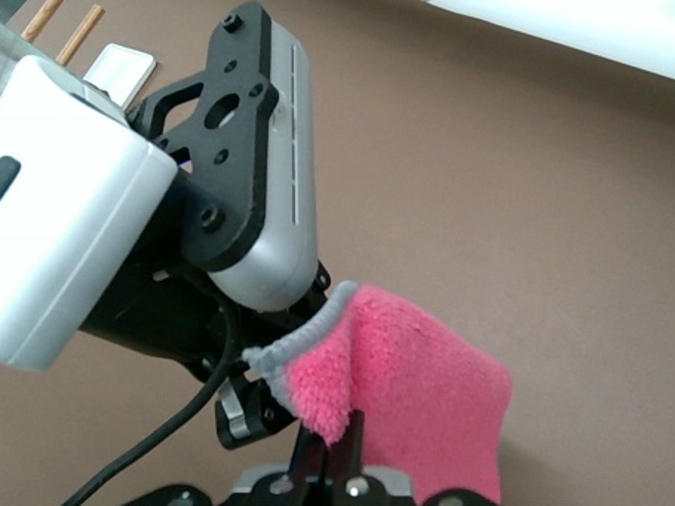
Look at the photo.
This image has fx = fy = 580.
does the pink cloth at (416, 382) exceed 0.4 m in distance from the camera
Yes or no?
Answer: no
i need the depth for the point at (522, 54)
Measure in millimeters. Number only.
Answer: 654
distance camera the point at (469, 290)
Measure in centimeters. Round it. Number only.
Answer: 57
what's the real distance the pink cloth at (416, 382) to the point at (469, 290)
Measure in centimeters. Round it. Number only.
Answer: 40
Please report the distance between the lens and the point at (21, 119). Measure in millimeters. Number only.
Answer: 165
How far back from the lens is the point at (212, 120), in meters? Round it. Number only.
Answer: 0.20
